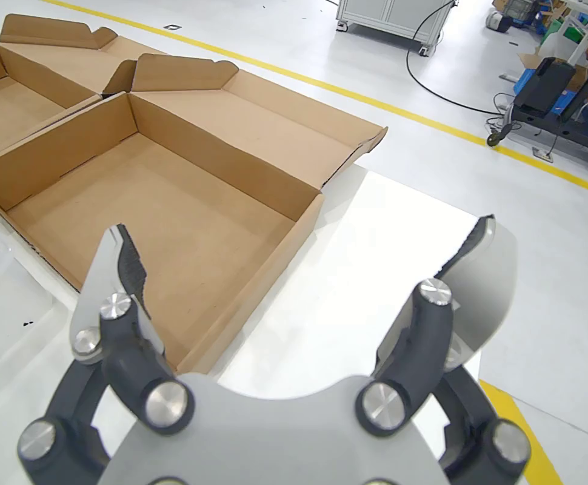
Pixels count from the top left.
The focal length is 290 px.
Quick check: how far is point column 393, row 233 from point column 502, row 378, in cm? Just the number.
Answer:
87.2
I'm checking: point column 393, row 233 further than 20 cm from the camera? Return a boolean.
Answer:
True
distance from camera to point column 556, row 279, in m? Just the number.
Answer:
1.175
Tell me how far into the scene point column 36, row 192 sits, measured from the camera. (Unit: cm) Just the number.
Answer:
34.7
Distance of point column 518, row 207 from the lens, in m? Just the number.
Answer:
1.402
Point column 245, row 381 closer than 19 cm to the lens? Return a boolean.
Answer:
False
